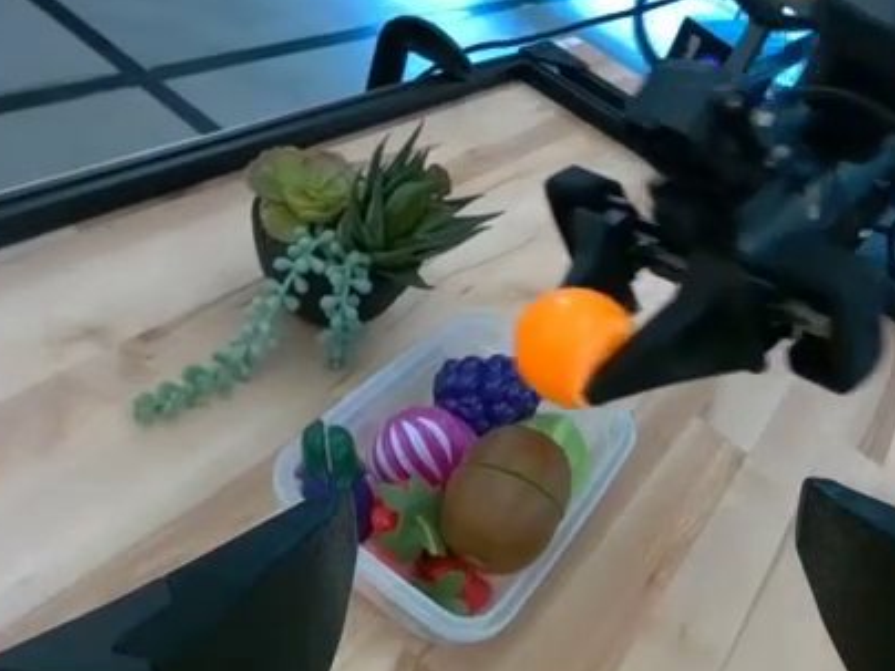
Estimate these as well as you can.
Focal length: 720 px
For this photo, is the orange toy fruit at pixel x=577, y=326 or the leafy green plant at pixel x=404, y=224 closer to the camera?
the orange toy fruit
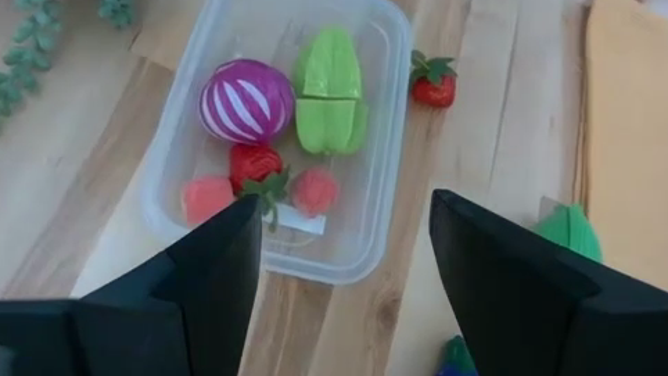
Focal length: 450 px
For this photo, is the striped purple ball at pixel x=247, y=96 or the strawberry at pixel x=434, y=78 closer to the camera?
the striped purple ball
